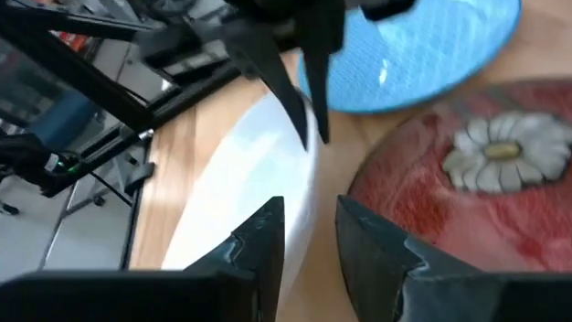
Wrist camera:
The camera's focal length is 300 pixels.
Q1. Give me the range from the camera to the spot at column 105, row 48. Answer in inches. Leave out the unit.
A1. 91

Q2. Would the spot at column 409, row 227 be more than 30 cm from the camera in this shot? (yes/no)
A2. No

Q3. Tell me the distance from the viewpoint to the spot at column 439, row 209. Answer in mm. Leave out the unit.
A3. 208

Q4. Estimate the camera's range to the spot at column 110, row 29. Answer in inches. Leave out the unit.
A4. 17

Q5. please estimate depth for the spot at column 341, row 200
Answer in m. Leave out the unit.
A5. 0.10

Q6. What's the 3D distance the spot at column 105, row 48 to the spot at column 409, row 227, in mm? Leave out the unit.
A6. 2769

